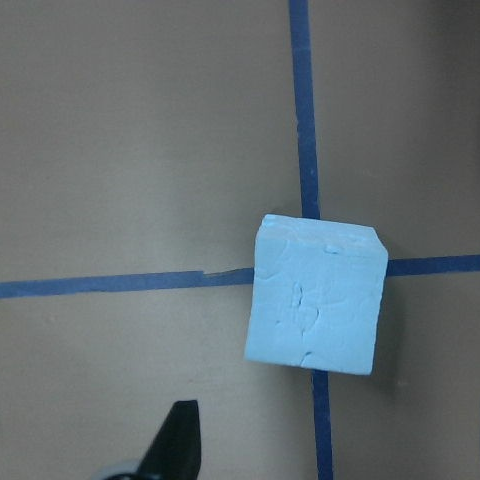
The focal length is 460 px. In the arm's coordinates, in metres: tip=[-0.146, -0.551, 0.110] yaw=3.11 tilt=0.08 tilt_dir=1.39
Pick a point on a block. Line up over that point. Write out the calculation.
Block: at (320, 270)
Spot straight below the gripper: (331, 346)
Error right in the picture ≈ -0.004 m
Error up in the picture ≈ 0.036 m
Picture right, in the arm's axes = (cos(yaw), sin(yaw)) = (cos(3.11), sin(3.11)) = (-1.000, 0.032)
Picture up, in the arm's axes = (-sin(yaw), cos(yaw)) = (-0.032, -1.000)
Move = error right × picture right + error up × picture up = -0.004 × (-1.000, 0.032) + 0.036 × (-0.032, -1.000) = (0.003, -0.036) m
New position = tip + move = (-0.146, -0.551) + (0.003, -0.036) = (-0.143, -0.587) m
Length of the move = √(0.003² + (-0.036)²) = 0.036 m
Already lined up (within 0.02 m)? 0.036 ≥ 0.02, so no
